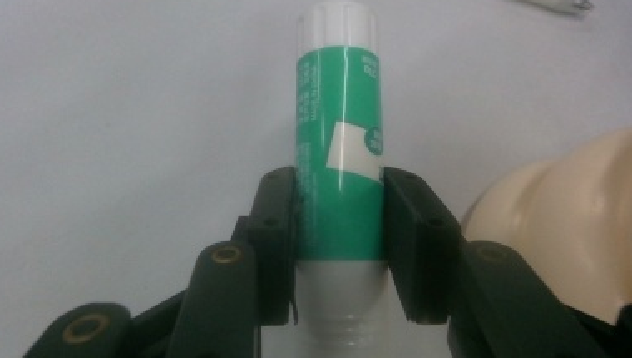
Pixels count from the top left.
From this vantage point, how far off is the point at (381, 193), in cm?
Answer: 8.3 centimetres
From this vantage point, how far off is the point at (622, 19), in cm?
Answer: 22.5 centimetres
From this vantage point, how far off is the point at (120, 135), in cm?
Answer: 13.3 centimetres
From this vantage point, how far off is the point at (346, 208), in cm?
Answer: 7.7 centimetres
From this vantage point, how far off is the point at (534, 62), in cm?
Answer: 19.6 centimetres
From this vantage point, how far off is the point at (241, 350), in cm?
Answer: 4.8 centimetres
